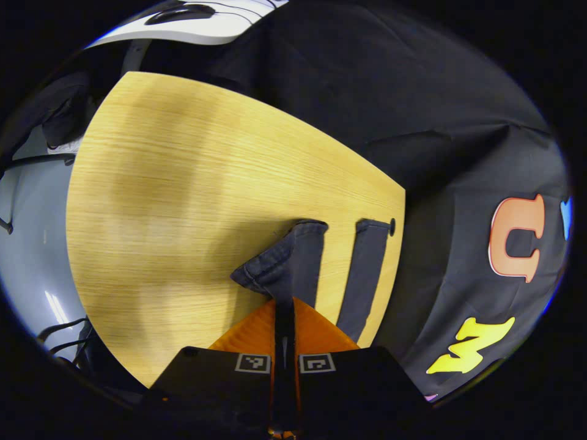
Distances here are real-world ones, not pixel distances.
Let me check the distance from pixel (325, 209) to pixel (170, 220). It comes to 212 mm.
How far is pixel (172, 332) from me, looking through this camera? It's 144 mm away.
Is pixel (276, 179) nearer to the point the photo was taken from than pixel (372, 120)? Yes
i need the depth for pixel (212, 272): I'd say 179 mm.
